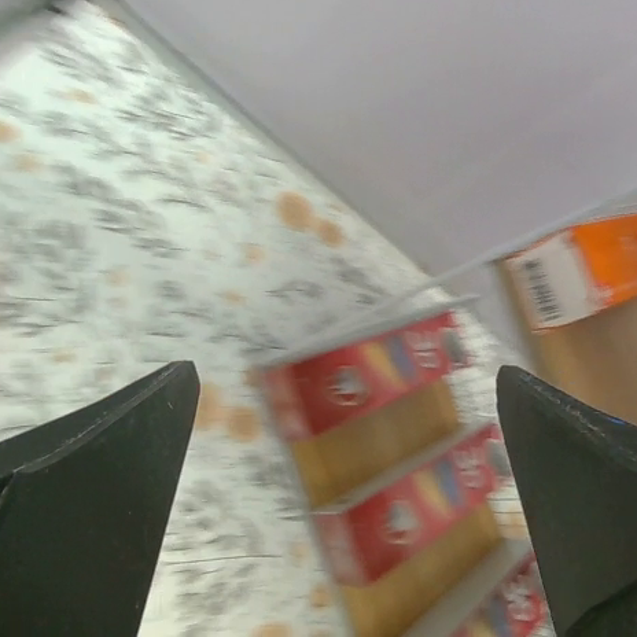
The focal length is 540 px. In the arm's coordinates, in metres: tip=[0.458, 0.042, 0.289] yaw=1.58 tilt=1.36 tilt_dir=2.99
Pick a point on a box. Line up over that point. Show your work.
Box: pixel (597, 265)
Where the gripper would land: (98, 476)
Offset right in the image ≈ 0.110 m
Offset up in the image ≈ 0.063 m
Image right, in the arm's axes = (cos(yaw), sin(yaw)) = (cos(1.58), sin(1.58)) = (-0.009, 1.000)
Image up, in the arm's axes = (-sin(yaw), cos(yaw)) = (-1.000, -0.009)
Move = offset right * image right + offset up * image up = 0.110 * (-0.009, 1.000) + 0.063 * (-1.000, -0.009) = (-0.064, 0.109) m
Target = tip + move = (0.458, 0.042) + (-0.064, 0.109) = (0.394, 0.151) m
Length of the move = sqrt((-0.064)^2 + 0.109^2) = 0.126 m
Lined up before moving (within 0.02 m)? 0.126 >= 0.02, so no
